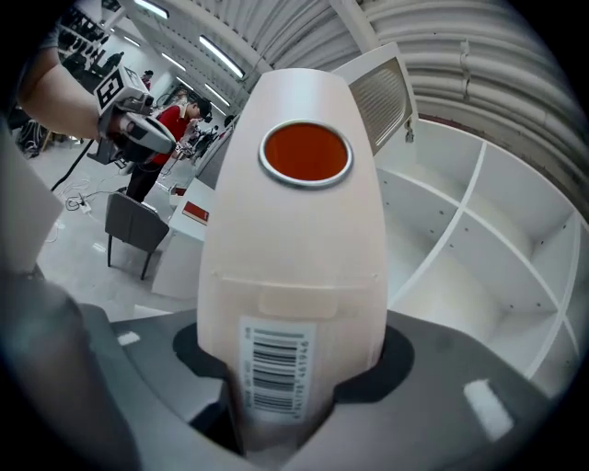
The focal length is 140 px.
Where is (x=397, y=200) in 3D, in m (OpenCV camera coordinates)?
(0.370, -0.119, 0.425)

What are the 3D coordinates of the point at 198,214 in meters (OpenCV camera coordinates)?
(-0.735, -0.142, 0.943)

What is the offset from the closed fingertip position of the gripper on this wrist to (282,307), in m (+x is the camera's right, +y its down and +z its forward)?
(0.002, -0.023, -0.055)

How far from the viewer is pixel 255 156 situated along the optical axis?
0.235 ft

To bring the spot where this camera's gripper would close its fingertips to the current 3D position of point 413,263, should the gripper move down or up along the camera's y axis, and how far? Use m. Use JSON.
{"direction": "down", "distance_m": 0.052}

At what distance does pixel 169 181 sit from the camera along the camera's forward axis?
2223mm

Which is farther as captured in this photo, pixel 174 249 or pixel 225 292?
pixel 174 249

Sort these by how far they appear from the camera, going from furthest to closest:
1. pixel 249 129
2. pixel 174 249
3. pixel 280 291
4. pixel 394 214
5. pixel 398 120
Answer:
pixel 174 249 > pixel 394 214 > pixel 398 120 > pixel 249 129 > pixel 280 291

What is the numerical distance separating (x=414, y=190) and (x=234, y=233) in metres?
0.477

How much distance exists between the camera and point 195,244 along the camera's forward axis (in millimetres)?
814

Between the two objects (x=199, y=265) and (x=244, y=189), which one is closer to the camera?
(x=244, y=189)

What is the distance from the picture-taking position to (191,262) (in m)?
0.875

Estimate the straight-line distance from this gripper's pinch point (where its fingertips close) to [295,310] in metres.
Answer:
0.060

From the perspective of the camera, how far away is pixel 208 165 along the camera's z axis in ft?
5.748

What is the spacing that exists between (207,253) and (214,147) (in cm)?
238.8

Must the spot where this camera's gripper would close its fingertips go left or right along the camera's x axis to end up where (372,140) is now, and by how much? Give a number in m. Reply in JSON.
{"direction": "right", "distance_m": 0.227}

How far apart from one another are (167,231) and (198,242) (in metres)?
0.217

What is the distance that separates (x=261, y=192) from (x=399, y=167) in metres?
0.625

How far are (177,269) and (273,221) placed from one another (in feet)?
3.870

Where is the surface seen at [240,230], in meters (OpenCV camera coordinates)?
(-0.024, -0.001, 0.061)

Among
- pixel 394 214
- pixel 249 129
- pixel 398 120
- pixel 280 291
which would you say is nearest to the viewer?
pixel 280 291

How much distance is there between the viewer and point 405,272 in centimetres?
39.2

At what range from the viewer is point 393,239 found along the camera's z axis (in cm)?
45.9

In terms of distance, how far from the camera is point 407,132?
0.351 metres

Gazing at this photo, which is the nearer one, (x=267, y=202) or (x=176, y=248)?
(x=267, y=202)

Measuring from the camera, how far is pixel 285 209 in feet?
0.208

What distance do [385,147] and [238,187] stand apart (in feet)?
1.650
